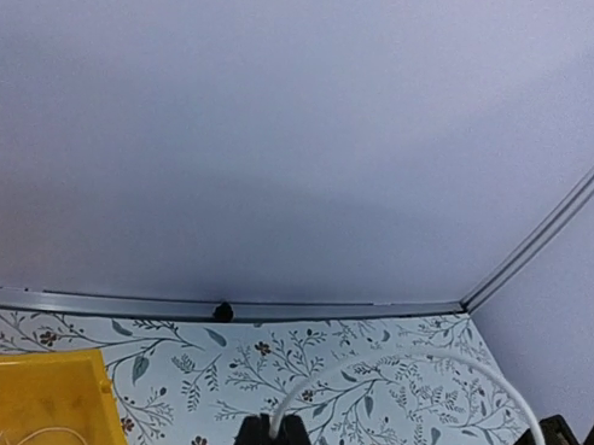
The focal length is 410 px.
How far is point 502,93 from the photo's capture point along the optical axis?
0.398 meters

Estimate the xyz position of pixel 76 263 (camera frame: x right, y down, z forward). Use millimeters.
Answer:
(-217, 41, 365)

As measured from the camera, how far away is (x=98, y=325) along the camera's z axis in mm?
369

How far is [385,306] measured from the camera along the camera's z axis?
2.156 ft

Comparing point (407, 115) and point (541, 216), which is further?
point (541, 216)

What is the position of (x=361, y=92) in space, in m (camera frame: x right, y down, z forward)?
(0.056, -0.111, 0.337)

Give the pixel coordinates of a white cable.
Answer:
(409,357)

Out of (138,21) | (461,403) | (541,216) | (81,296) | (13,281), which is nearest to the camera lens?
(138,21)

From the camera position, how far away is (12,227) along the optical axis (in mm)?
303

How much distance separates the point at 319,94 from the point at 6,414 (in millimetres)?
372

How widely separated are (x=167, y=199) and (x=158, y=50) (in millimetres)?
140

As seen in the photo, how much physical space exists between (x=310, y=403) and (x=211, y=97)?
34.1cm

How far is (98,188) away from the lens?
12.30 inches

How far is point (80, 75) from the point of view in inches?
9.43

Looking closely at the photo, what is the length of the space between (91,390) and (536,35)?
0.521 metres

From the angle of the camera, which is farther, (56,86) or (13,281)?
(13,281)

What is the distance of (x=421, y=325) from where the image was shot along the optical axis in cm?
66.2

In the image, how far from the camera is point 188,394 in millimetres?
369
